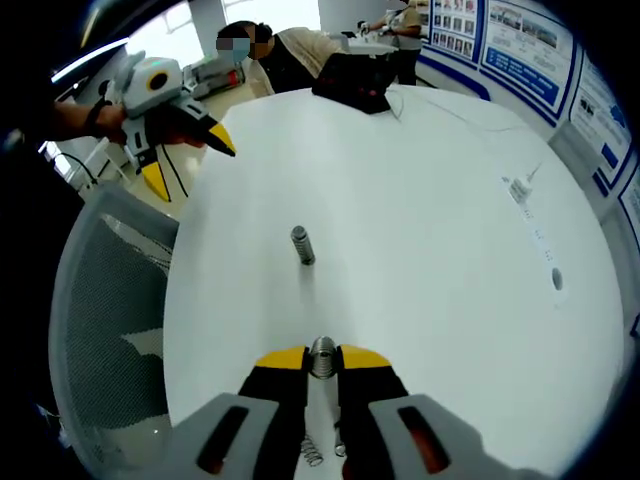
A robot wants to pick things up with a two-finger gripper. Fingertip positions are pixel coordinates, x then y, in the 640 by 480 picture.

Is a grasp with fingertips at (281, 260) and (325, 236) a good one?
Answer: Yes

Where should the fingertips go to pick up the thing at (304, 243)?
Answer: [[286, 254], [321, 242]]

